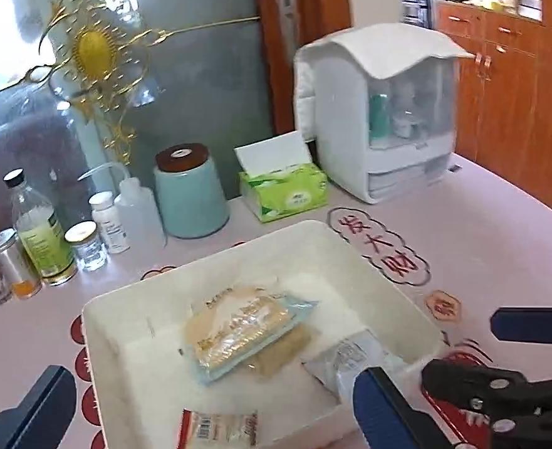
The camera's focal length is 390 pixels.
> Along the viewing direction, how far away is the surface at x=101, y=441?
A: 22 cm
B: 78 cm
C: 33 cm
D: 51 cm
C
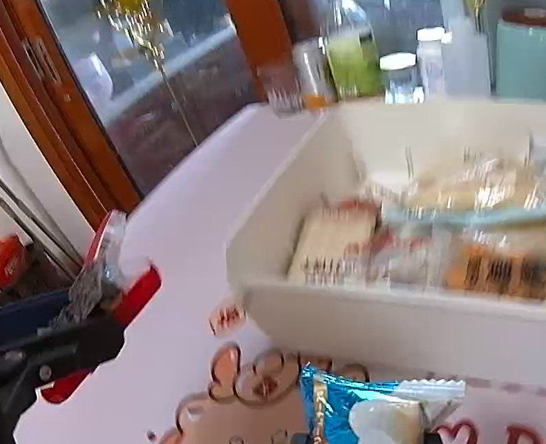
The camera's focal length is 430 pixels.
> Along the viewing direction, how far away is the surface at x=451, y=190?
A: 30 cm
B: 54 cm
C: 9 cm
D: 17 cm
A
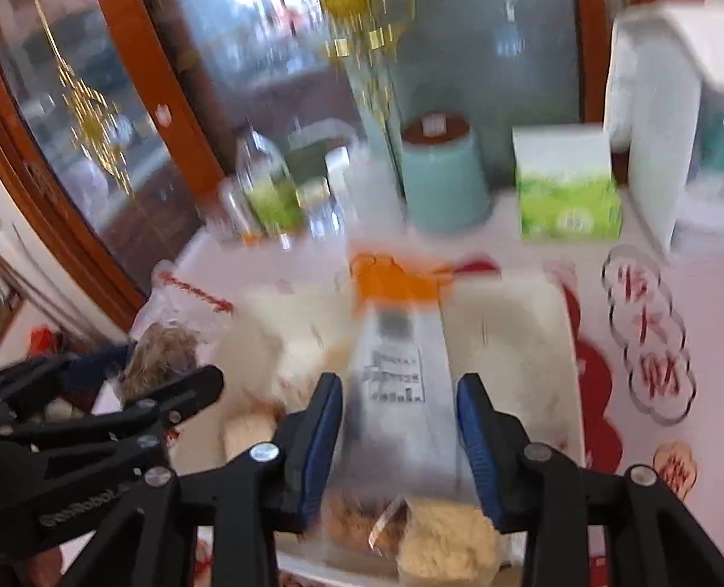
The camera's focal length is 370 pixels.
> Along the viewing direction, how far away is the surface at x=596, y=447?
A: 24 cm
B: 81 cm
C: 44 cm
A
